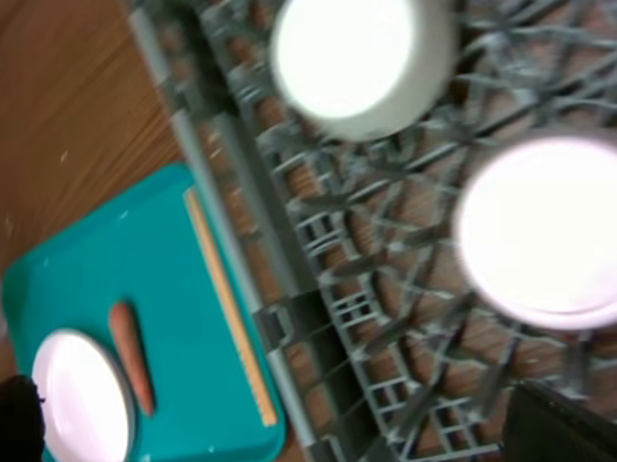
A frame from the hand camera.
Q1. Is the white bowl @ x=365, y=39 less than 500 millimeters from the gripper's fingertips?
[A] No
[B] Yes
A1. [B] Yes

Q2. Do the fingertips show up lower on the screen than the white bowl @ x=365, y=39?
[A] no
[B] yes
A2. [B] yes

